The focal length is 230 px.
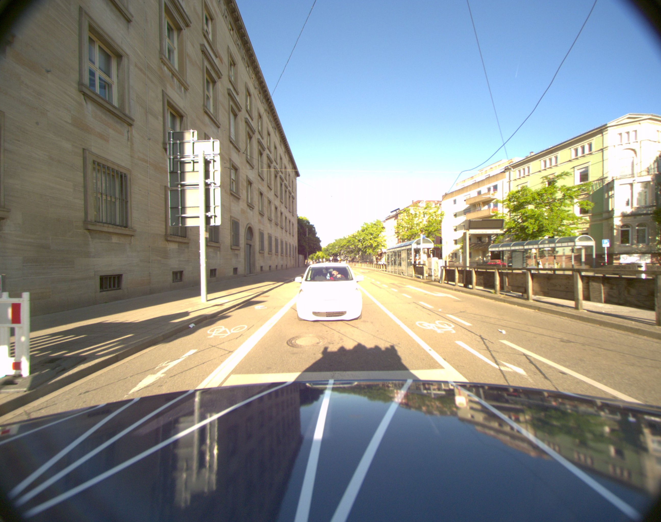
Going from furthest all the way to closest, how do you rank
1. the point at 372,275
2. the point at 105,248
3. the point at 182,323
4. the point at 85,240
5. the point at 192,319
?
1. the point at 372,275
2. the point at 105,248
3. the point at 85,240
4. the point at 192,319
5. the point at 182,323

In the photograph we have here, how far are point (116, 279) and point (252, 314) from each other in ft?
16.9

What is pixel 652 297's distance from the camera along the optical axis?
447 centimetres

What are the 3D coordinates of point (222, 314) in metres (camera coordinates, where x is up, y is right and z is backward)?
(-1.59, -3.43, -7.26)

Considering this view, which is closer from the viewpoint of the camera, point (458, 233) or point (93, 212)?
point (93, 212)

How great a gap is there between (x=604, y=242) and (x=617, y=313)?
25.3m

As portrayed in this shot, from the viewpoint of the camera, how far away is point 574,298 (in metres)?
5.83

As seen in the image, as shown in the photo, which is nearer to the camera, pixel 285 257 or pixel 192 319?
pixel 192 319

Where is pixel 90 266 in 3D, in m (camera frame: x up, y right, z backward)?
(-0.11, -7.44, -7.14)

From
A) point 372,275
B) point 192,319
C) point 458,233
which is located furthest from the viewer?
point 458,233

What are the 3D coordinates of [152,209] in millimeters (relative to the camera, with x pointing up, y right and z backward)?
(2213, -7417, -9589)

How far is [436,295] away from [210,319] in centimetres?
873

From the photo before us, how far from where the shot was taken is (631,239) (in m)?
24.1

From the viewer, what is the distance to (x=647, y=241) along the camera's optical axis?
23.6 metres

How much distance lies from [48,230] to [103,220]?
4.83 ft

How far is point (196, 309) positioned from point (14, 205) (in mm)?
4699

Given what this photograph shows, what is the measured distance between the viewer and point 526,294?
7.41m

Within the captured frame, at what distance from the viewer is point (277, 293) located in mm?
12269

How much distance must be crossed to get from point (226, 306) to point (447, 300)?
831 cm

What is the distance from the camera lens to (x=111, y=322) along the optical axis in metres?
5.93

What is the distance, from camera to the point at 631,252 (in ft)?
78.6

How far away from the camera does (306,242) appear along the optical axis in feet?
200

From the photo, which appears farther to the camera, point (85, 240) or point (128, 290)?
point (128, 290)
